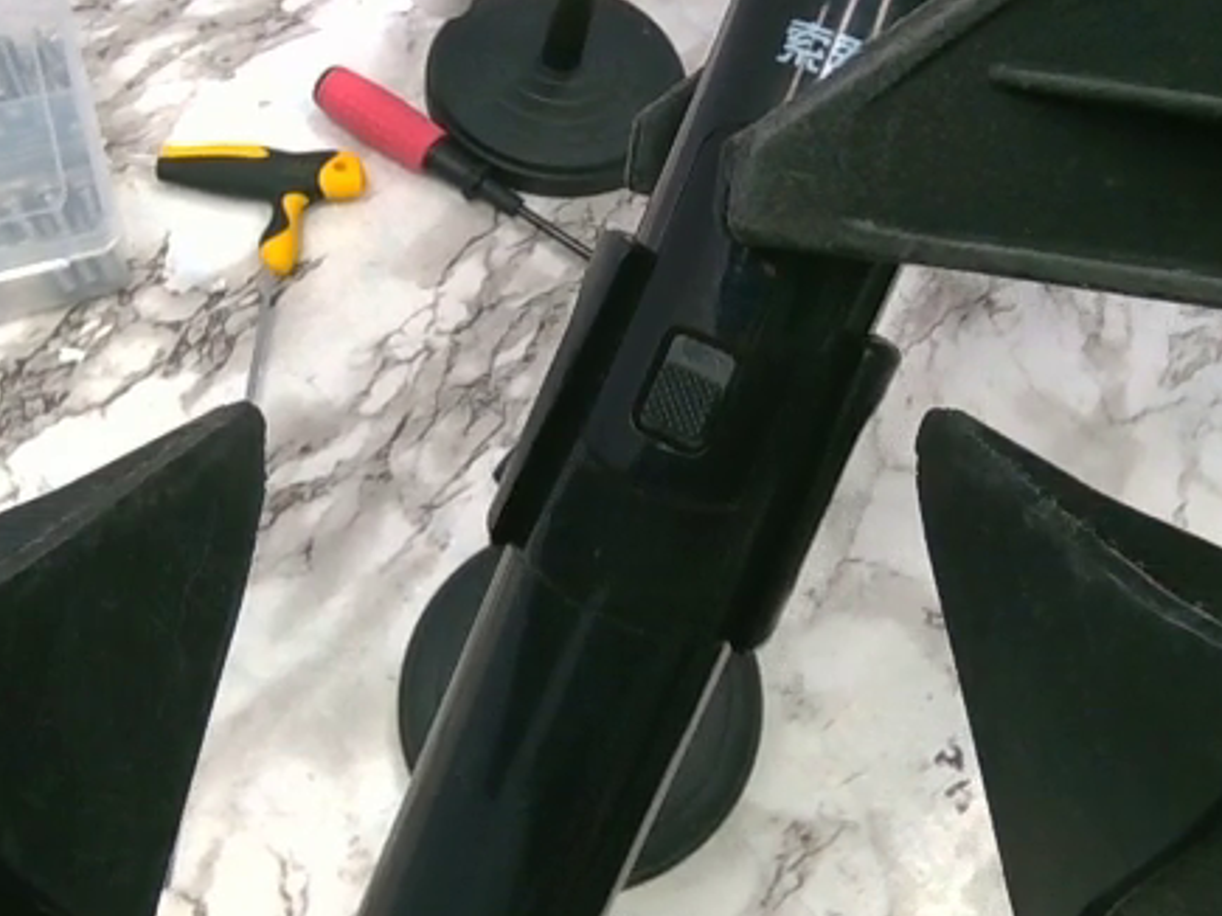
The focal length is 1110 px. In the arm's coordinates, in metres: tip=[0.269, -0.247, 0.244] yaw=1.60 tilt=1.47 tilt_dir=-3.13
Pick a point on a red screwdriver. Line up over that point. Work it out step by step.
Red screwdriver: pixel (405, 127)
Spot straight below the gripper: (585, 449)
Error right in the image ≈ -0.055 m
Error up in the image ≈ 0.232 m
Image right, in the arm's axes = (cos(yaw), sin(yaw)) = (cos(1.60), sin(1.60)) = (-0.029, 1.000)
Image up, in the arm's axes = (-sin(yaw), cos(yaw)) = (-1.000, -0.029)
Move = error right × image right + error up × image up = -0.055 × (-0.029, 1.000) + 0.232 × (-1.000, -0.029) = (-0.230, -0.062) m
Target = tip + move = (0.269, -0.247) + (-0.230, -0.062) = (0.039, -0.309) m
Length of the move = √((-0.230)² + (-0.062)²) = 0.238 m
Lined up to begin with (within 0.02 m)? 0.238 ≥ 0.02, so no
